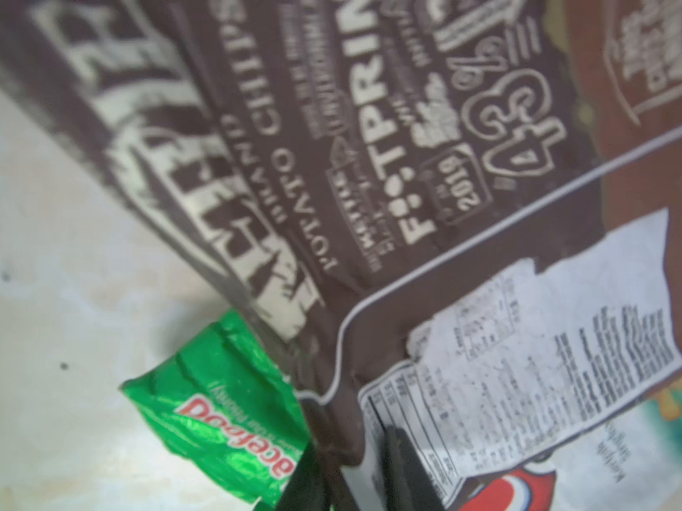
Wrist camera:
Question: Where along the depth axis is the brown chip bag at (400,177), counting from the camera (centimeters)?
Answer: approximately 8.0 cm

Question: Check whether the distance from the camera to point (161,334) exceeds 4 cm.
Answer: yep

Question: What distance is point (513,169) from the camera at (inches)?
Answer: approximately 3.2 in

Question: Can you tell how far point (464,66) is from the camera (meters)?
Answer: approximately 0.077 m

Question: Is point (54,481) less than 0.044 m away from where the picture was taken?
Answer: nope

